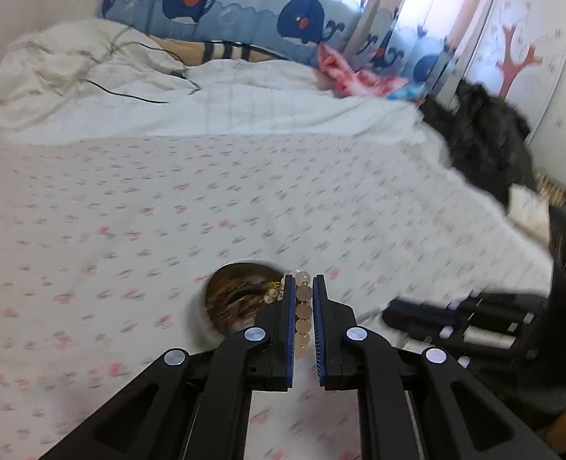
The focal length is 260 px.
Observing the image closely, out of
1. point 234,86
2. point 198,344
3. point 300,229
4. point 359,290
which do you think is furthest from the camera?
point 234,86

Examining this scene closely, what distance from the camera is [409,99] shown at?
935 millimetres

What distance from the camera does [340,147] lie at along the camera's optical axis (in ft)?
1.831

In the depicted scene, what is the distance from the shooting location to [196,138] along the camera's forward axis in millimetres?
456

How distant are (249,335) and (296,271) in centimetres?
22.4

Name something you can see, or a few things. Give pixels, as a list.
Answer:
- thin dark cable (135, 97)
- tin (200, 310)
- peach bead bracelet (303, 314)

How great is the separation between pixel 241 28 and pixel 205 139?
0.680m

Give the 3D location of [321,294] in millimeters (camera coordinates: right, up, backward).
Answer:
(16, -27, -104)

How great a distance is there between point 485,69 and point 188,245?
73.68 inches

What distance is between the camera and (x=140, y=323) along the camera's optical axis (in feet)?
0.668

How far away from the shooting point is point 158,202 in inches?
12.52

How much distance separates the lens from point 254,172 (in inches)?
16.61

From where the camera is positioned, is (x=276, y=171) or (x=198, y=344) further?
(x=276, y=171)

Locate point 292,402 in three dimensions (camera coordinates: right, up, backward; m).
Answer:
(0.006, -0.155, -0.196)

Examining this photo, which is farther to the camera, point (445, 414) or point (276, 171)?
point (276, 171)

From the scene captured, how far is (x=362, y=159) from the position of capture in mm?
552

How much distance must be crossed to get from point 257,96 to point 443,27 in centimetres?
115.3

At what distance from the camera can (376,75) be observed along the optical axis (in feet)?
3.453
